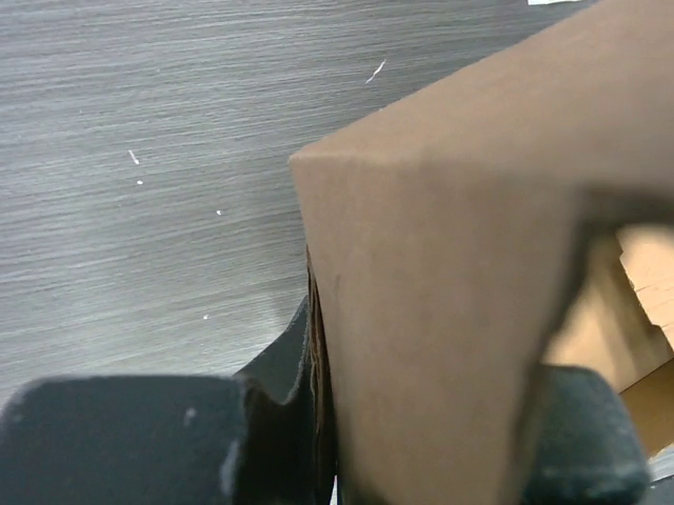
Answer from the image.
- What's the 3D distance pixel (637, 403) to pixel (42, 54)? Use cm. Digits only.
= 51.0
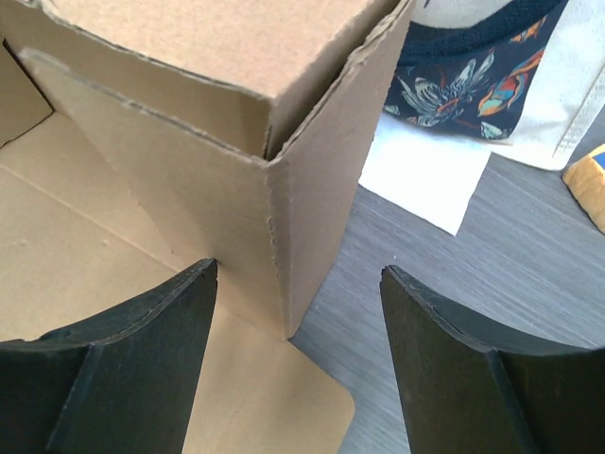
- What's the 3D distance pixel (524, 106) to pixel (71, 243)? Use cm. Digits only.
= 34.5
